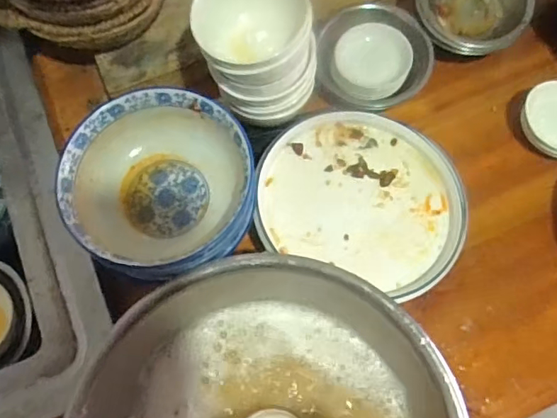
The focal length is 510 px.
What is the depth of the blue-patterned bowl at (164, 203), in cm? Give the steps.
Endpoints: (56, 183), (255, 183)
True size ≈ 21.9 cm
Size in pixels = 255 − 56 = 199 px
Distance = focal length × true size / size in pixels = 510 × 21.9 / 199 = 56.1 cm
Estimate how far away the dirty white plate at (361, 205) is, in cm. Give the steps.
Endpoints: (260, 157), (466, 239)
True size ≈ 26.4 cm
Size in pixels = √((466 − 260)² + (239 − 157)²) = 222 px
Distance = focal length × true size / size in pixels = 510 × 26.4 / 222 = 60.6 cm
